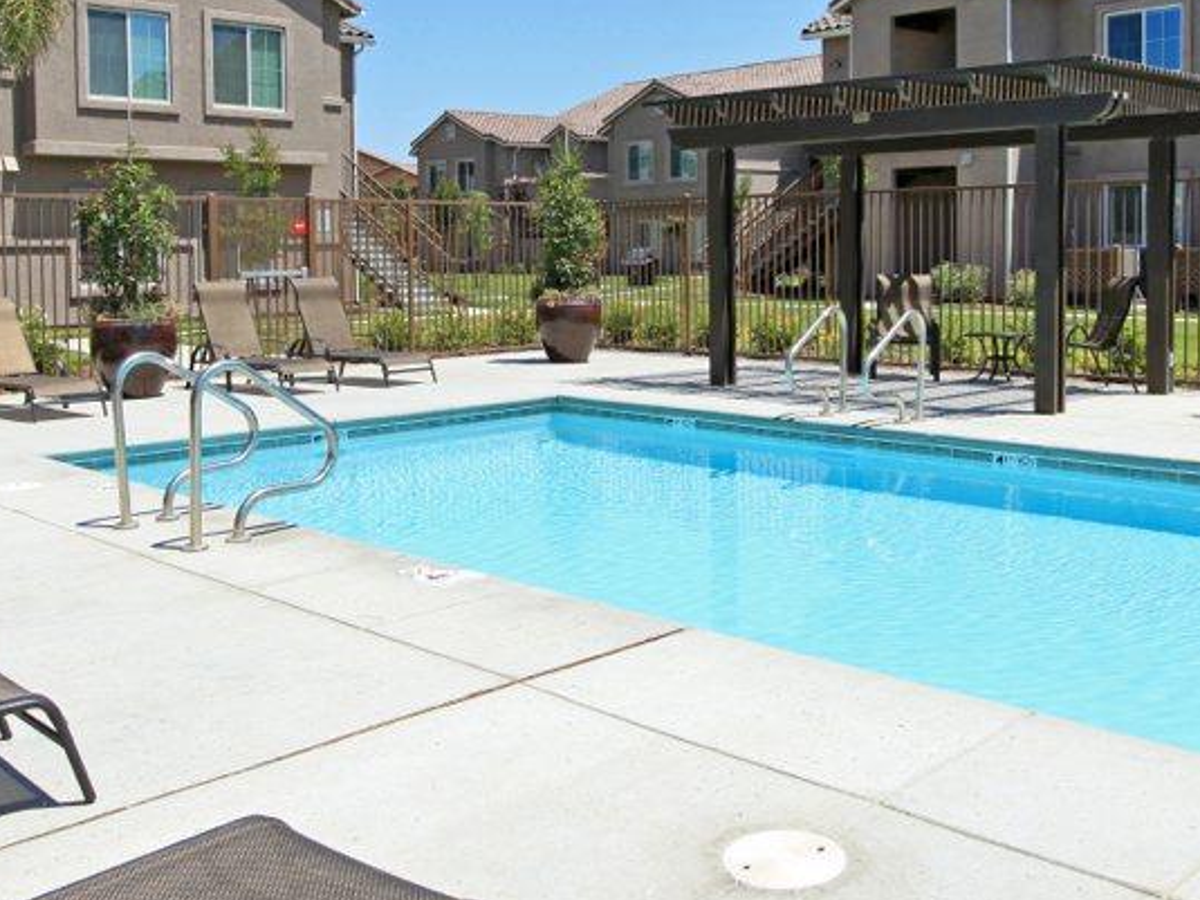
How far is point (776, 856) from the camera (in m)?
3.385
